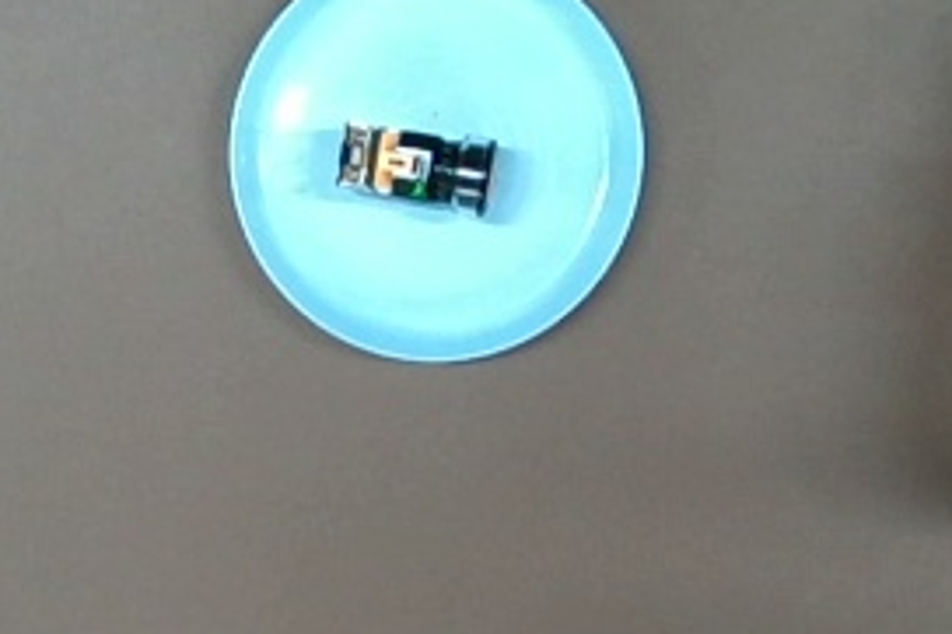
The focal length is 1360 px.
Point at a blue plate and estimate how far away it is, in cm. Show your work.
Location: (435, 36)
Opposite edges: (232, 152), (642, 152)
Span in pixels = 642 - 232 = 410 px
Physical span: about 18.5 cm
Distance = focal length * physical span / span in pixels = 1360 * 18.5 / 410 = 61.4 cm
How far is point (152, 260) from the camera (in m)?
0.636
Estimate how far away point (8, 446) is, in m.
0.651
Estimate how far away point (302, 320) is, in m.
0.639
